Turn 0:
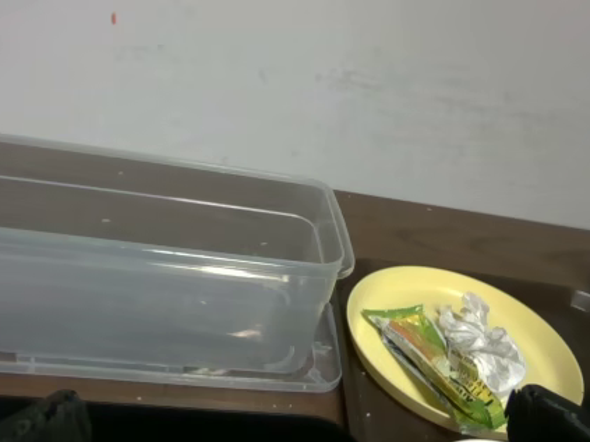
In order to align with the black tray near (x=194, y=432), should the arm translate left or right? left
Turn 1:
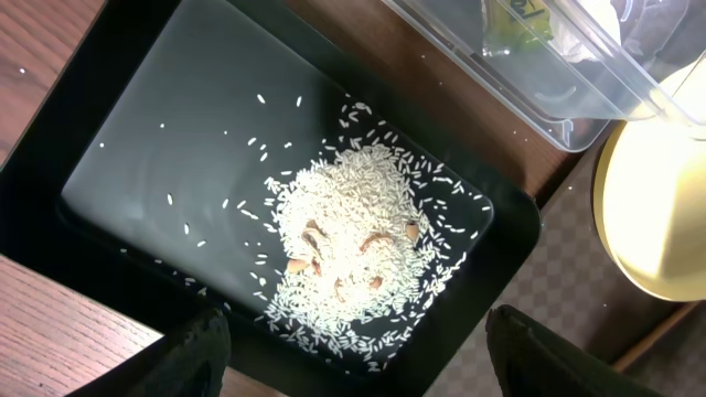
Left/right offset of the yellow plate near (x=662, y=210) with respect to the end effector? 24.5 cm right
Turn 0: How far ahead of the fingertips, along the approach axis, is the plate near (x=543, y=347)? 22.9 cm
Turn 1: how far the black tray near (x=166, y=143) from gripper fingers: 18.1 cm
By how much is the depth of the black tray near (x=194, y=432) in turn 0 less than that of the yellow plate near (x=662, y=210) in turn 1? 4.3 cm
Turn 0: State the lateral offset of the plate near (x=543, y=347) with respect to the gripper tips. 20.5 cm right
